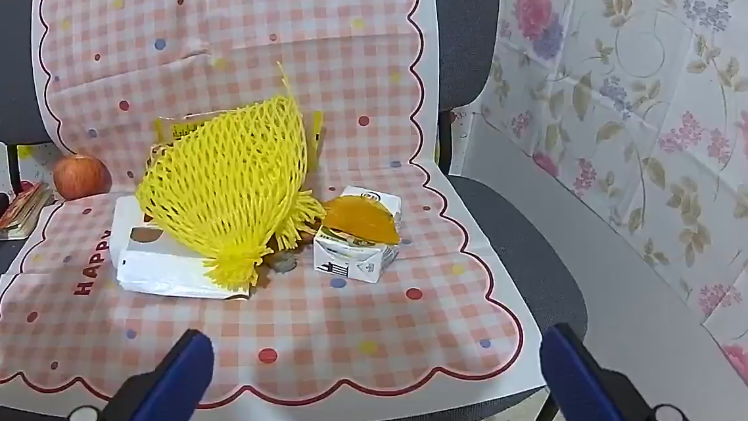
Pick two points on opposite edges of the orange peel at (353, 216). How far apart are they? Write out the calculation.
Actual span ≈ 7.5 cm
Endpoints: (324, 209), (396, 227)
Apparent span = √((396 − 324)² + (227 − 209)²) = 74 px
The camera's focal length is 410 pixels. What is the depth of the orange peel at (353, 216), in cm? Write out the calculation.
Depth = focal length × actual span / apparent span = 410 × 7.5 / 74 = 41.6 cm
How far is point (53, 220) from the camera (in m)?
0.432
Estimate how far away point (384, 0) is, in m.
0.476
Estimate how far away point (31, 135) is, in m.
0.444
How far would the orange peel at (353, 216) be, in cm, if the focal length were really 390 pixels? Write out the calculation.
Depth = focal length × actual span / apparent span = 390 × 7.5 / 74 = 39.5 cm
